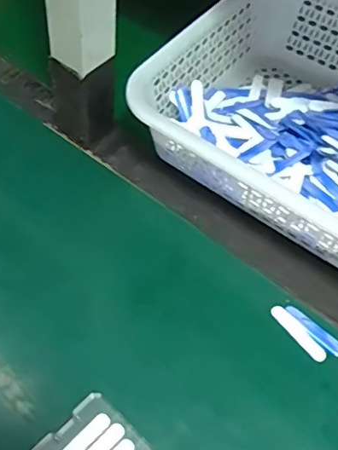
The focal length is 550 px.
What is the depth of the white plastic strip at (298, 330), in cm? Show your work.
Endpoints: (273, 306), (324, 360)
Real size ≈ 5.7 cm
Size in the image = √((324 − 273)² + (360 − 306)²) = 74 px
Depth = focal length × real size / size in the image = 550 × 5.7 / 74 = 42.4 cm
